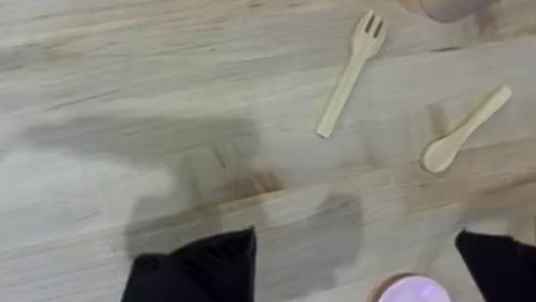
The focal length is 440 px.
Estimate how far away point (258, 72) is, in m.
0.352
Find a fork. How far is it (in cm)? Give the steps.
Position in the image: (371, 28)
Edge pixels: (319, 135), (379, 16)
Size in the image = √((379 - 319)² + (135 - 16)²) = 133 px
Physical size ≈ 11.4 cm
Distance = focal length · physical size / size in the image = 440 · 11.4 / 133 = 37.7 cm
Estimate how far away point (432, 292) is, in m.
0.395
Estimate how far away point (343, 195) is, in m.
0.377
